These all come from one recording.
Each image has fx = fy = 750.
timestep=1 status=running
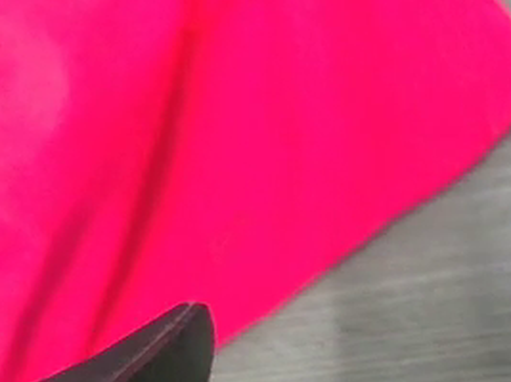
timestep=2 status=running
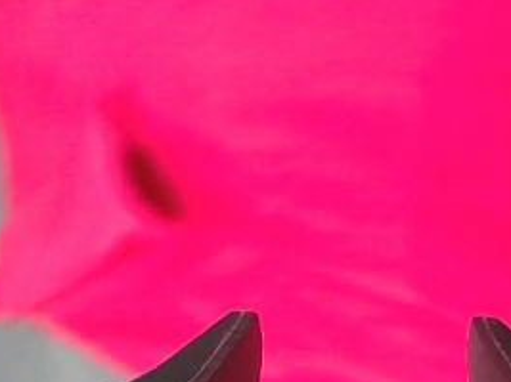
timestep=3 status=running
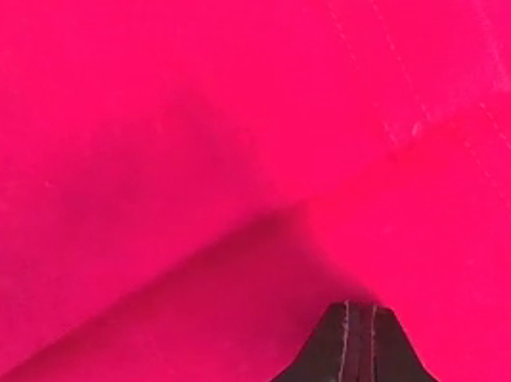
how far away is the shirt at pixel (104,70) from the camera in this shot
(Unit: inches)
Approx. 6 inches.
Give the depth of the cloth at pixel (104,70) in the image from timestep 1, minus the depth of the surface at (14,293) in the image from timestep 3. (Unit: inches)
4 inches.
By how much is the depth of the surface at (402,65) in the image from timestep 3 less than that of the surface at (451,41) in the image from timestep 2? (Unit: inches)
3 inches.
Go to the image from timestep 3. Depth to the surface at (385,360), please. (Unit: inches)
Approx. 4 inches.
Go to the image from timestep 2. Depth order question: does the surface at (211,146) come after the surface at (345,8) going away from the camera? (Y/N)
Y.
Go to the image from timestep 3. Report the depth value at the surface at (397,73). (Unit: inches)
Approx. 5 inches.
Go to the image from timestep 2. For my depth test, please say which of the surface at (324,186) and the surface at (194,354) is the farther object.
The surface at (324,186).
